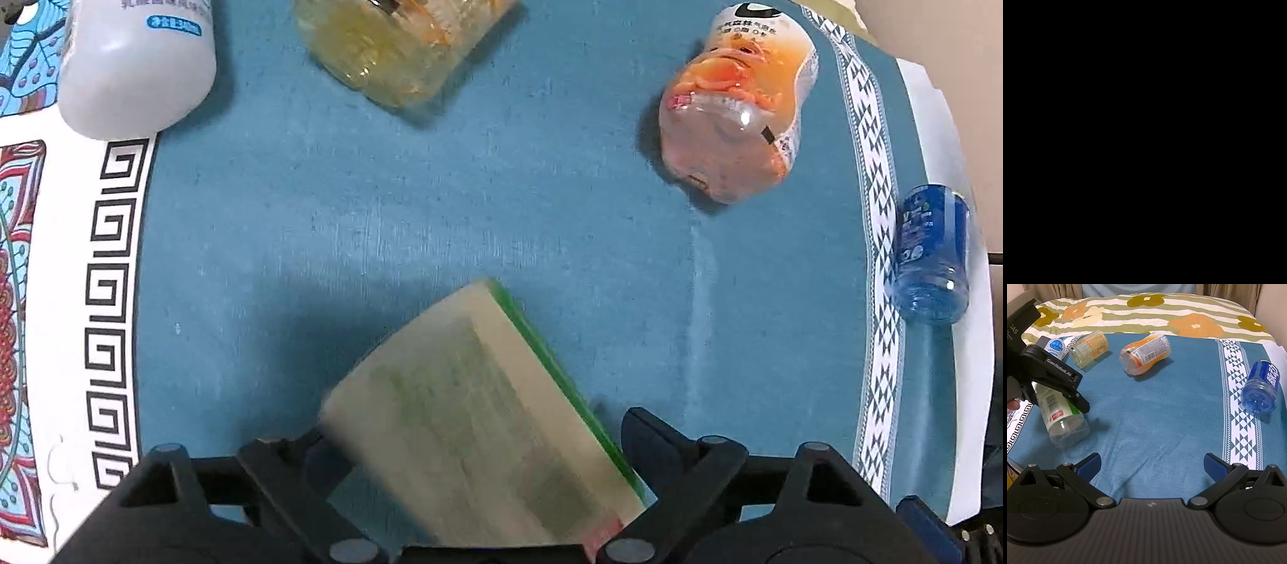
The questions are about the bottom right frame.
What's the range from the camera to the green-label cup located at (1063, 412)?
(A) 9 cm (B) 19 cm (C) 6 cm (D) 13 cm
B
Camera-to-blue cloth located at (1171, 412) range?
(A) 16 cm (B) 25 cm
B
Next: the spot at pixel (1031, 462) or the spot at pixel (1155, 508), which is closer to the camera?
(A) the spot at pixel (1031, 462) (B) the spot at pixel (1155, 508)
B
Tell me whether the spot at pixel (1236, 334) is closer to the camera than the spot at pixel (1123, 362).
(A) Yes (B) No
B
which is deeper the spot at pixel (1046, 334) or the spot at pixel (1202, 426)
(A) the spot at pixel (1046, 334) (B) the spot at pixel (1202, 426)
A
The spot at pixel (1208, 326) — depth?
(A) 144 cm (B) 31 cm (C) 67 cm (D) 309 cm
C
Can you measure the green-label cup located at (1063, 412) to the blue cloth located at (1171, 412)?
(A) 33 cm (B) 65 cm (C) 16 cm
C
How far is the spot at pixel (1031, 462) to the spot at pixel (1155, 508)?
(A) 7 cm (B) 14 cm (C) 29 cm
C
